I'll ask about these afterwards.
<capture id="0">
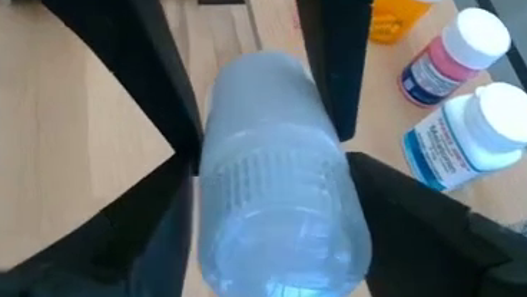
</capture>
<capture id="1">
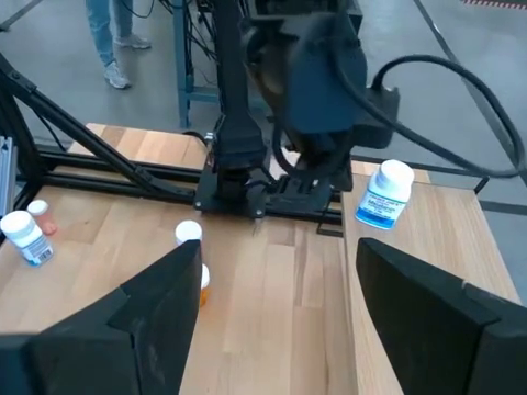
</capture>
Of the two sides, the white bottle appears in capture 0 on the right.
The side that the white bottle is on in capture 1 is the right.
